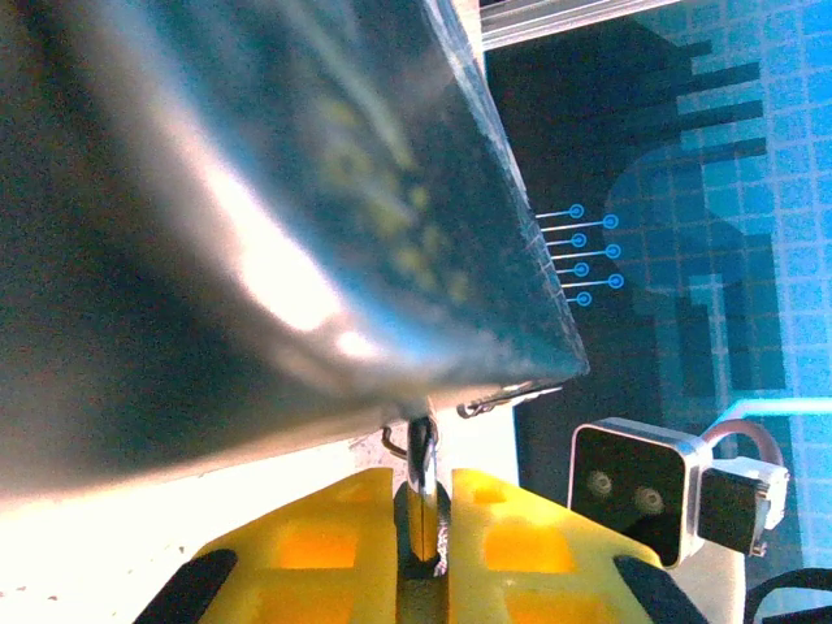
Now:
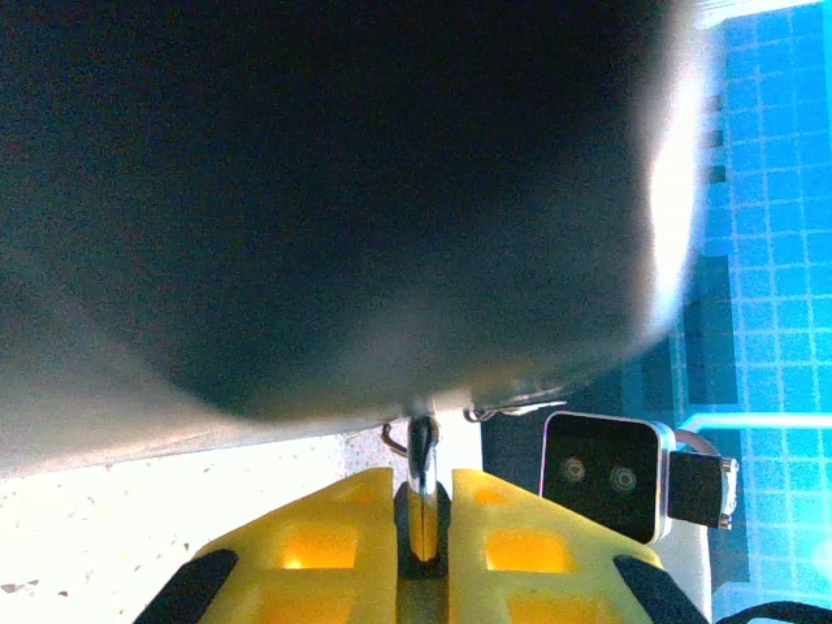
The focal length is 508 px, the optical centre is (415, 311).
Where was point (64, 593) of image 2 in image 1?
[54, 597]
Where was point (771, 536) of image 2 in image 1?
[828, 525]
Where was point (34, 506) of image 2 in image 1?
[20, 518]
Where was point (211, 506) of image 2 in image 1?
[207, 510]
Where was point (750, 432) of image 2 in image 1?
[801, 418]
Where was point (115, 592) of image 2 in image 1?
[107, 595]
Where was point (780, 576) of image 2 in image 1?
out of view
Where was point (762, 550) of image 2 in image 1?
[819, 541]
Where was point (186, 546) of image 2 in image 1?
[182, 550]
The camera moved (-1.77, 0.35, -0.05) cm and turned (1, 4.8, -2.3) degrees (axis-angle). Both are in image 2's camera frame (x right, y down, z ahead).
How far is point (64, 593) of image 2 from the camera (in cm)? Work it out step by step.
Same point in image 1: (54, 597)
Lens distortion: small
Without the rotation = (54, 597) rotated by (-1, -4.8, 2.3) degrees = (-31, 612)
Shift in x = -31 - 64 = -95 px
Pixels from centre = -31 - 415 = -446 px
Depth = (focal length * move right - pixels from centre * move ahead) / shift = (508 * (-1.77) - (-446) * (-0.05)) / (-95) = (-899.16 - 22.3) / (-95) = -921.46 / (-95) = 9.7 cm
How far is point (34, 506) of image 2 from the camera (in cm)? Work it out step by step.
Same point in image 1: (20, 518)
Lens distortion: small
Without the rotation = (20, 518) rotated by (-1, -4.8, 2.3) degrees = (-66, 526)
Shift in x = -66 - 34 = -100 px
Pixels from centre = -66 - 415 = -481 px
Depth = (focal length * move right - pixels from centre * move ahead) / shift = (508 * (-1.77) - (-481) * (-0.05)) / (-100) = (-899.16 - 24.05) / (-100) = -923.21 / (-100) = 9.2 cm
